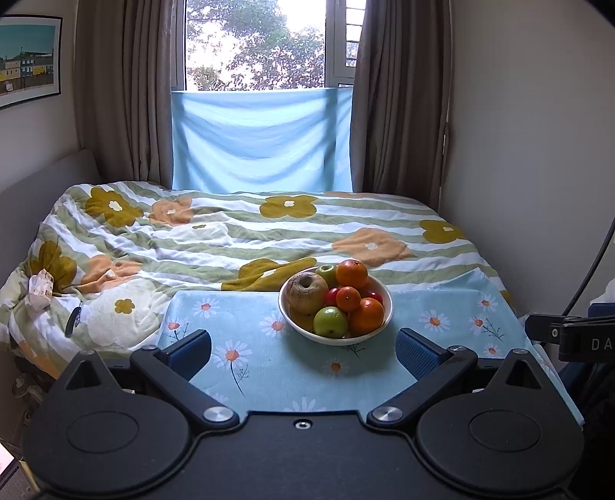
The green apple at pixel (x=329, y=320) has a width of 5.2 centimetres.
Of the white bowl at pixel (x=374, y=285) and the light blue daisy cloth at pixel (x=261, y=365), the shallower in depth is the light blue daisy cloth.
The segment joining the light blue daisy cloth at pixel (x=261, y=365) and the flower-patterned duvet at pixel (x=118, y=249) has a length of 94.5 centimetres.
